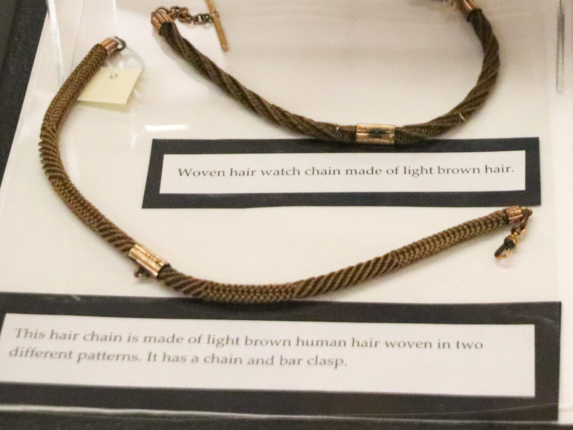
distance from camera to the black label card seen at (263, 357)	0.625m.
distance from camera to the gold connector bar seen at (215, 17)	0.728m.
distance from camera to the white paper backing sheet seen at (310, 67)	0.717m.
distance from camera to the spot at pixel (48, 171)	0.674m.
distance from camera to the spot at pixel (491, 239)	0.660m.
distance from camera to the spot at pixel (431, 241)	0.648m.
